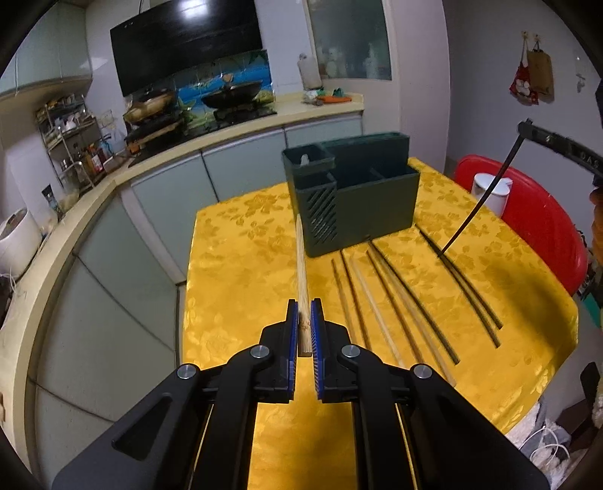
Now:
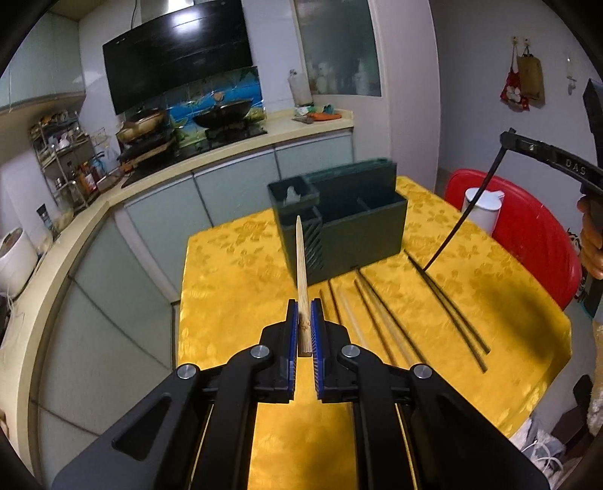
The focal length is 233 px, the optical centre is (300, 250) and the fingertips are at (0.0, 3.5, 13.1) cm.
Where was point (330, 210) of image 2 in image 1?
[344, 177]
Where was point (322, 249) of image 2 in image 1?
[335, 216]
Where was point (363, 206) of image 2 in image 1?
[377, 175]
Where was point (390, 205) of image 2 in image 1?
[403, 176]
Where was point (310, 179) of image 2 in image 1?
[324, 145]
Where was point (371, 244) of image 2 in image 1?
[383, 215]
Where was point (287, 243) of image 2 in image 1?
[301, 207]
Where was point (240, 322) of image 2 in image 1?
[249, 291]
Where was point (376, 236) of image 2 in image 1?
[388, 207]
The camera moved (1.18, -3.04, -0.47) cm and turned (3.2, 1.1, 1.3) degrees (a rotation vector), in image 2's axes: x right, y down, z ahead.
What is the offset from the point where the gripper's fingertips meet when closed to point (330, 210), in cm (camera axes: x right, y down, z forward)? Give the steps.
Match in image 1: (344, 177)
Lens distortion: too large to triangulate
Estimated depth ≈ 35.6 cm
Right of the camera = (x - centre x) × depth / focal length = (330 - 300) × 35.6 / 233 = 4.6 cm
Down from the camera = (y - centre y) × depth / focal length = (210 - 250) × 35.6 / 233 = -6.1 cm
Offset = (right, down, depth) - fingertips = (4.6, -6.1, 35.6) - (0.0, 3.5, 13.1) = (4.6, -9.6, 22.5) cm
Between the fingers? no
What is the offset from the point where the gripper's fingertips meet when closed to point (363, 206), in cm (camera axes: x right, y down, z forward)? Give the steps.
Match in image 1: (377, 175)
Lens distortion: too large to triangulate
Estimated depth ≈ 34.2 cm
Right of the camera ≈ 9.6 cm
Down from the camera ≈ -6.7 cm
Offset = (right, down, depth) - fingertips = (9.6, -6.7, 34.2) - (0.0, 3.5, 13.1) = (9.6, -10.2, 21.1) cm
Between the fingers? no
